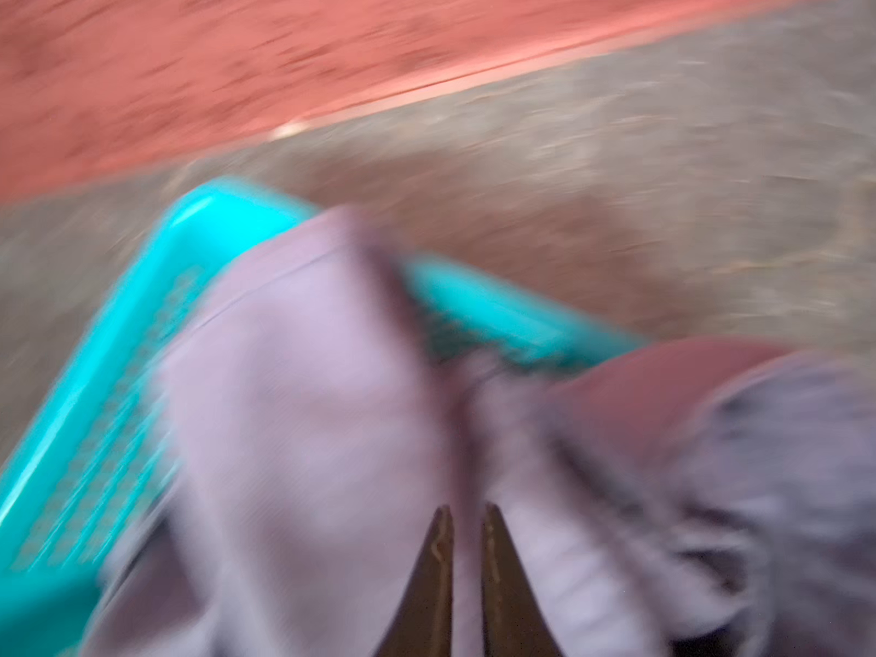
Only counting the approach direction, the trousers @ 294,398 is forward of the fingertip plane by 0.059 meters.
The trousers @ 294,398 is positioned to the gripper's left.
